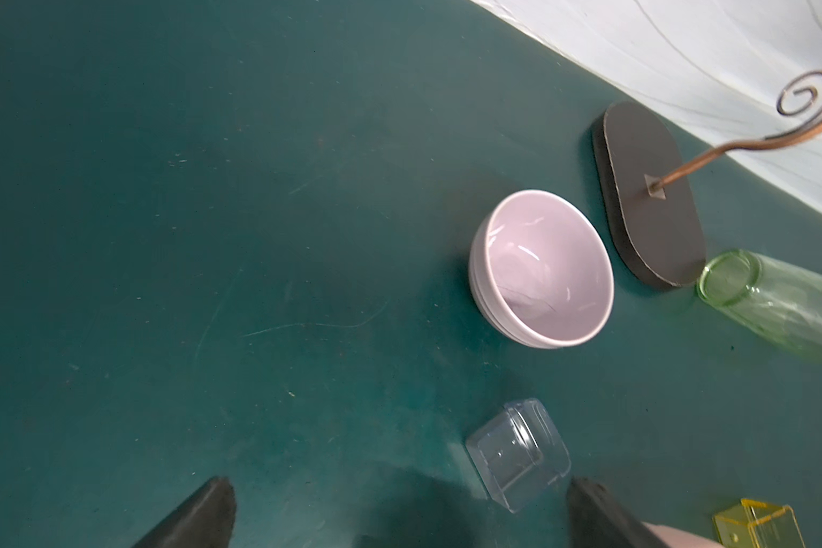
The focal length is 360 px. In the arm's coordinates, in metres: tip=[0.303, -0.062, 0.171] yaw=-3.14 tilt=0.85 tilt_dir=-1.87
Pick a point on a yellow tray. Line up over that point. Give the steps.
Yellow tray: at (762, 543)
Where the gripper would land: (324, 458)
Gap right in the picture: about 0.400 m
Gap up in the picture: about -0.076 m
Picture right, in the arm's axes = (cos(yaw), sin(yaw)) = (cos(-3.14), sin(-3.14)) = (-1.000, -0.002)
Picture up, in the arm's axes = (-sin(yaw), cos(yaw)) = (0.002, -1.000)
Move = gap right * picture right + gap up * picture up = 0.400 * (-1.000, -0.002) + (-0.076) * (0.002, -1.000) = (-0.400, 0.075) m
Target = tip + move = (0.303, -0.062) + (-0.400, 0.075) = (-0.097, 0.013) m
Distance to move = sqrt((-0.400)^2 + 0.075^2) = 0.407 m
Lined up already (within 0.02 m)? 0.407 >= 0.02, so no
